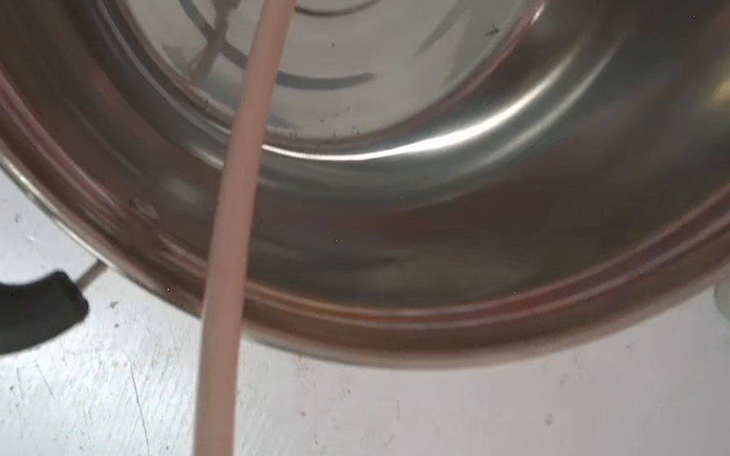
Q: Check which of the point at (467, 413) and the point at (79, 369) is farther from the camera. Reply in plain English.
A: As for the point at (467, 413) and the point at (79, 369), the farther away is the point at (467, 413).
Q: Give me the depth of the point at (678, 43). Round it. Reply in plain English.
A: The point at (678, 43) has a depth from the camera of 21 cm.
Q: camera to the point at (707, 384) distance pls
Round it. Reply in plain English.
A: The estimated depth of the point at (707, 384) from the camera is 34 cm.
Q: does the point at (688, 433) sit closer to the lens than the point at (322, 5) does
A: No
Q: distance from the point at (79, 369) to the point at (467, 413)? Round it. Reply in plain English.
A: The point at (79, 369) and the point at (467, 413) sit about 19 cm from each other.
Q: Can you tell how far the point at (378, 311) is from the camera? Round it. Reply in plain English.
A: The distance between the lens and the point at (378, 311) is 15 cm.
